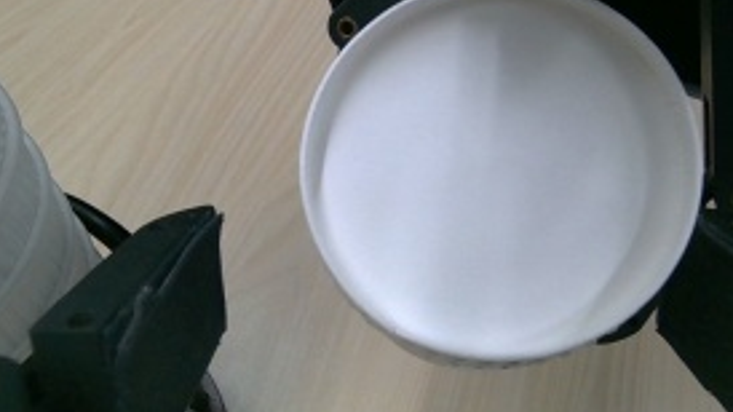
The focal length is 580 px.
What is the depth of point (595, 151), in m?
0.09
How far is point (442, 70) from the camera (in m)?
0.09
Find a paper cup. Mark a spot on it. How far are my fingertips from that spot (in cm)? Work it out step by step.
Where the fingertips would meet: at (436, 239), depth ≈ 11.4 cm
Paper cup: at (501, 164), depth ≈ 9.2 cm
Forward = object depth - fingertip depth = 9.2 - 11.4 = -2.2 cm
Right of the fingertips ≈ 0.9 cm
Down from the fingertips ≈ -1.3 cm
Distance = √(forward² + right² + down²) = √((-2.2)² + 0.9² + (-1.3)²) = 2.7 cm
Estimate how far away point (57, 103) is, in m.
0.36
